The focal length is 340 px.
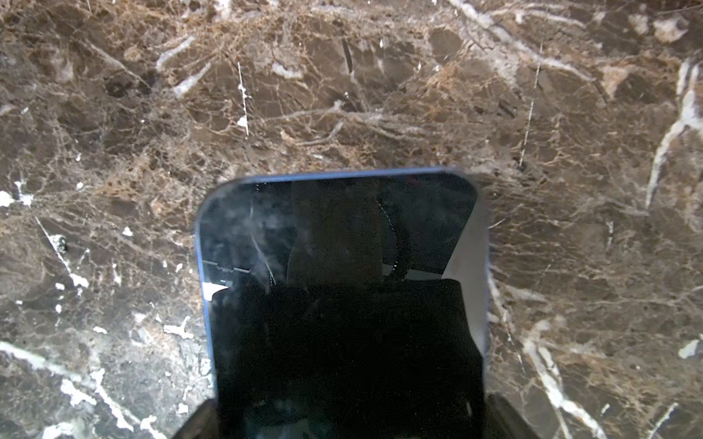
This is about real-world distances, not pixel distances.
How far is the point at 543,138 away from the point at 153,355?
0.22 meters

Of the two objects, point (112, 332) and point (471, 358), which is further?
point (112, 332)

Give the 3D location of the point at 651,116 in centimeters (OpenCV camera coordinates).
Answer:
(14.8, -4.7, 16.4)

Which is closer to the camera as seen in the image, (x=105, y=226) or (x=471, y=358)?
(x=471, y=358)

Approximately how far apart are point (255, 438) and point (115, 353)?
0.405 feet

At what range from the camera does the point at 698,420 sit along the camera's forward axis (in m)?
0.16

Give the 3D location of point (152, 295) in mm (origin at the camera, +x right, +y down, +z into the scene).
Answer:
(-100, 36, 170)

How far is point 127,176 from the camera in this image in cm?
17.2

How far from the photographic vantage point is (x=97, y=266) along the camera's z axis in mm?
171

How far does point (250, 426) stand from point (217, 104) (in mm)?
140

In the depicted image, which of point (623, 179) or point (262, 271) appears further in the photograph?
point (623, 179)

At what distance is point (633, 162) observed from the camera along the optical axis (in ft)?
0.54

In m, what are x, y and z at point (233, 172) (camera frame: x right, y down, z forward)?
(-0.060, -0.022, 0.170)

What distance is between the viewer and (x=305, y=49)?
171 millimetres

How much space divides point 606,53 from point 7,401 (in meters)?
0.34

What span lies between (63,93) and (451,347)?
8.48 inches

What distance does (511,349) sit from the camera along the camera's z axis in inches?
6.41

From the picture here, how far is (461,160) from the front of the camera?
6.56 inches

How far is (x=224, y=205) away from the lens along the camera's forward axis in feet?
0.29

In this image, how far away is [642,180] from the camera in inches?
6.44

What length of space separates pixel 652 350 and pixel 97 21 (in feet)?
1.04
